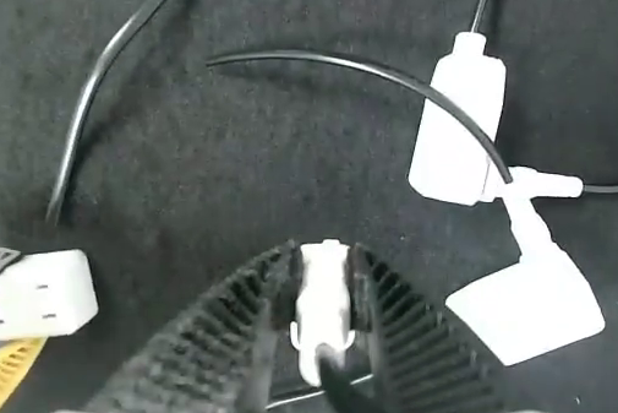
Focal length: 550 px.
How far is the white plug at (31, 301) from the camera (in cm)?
21.6
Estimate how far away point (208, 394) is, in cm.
8.4
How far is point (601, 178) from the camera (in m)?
0.203
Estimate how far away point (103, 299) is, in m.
0.232
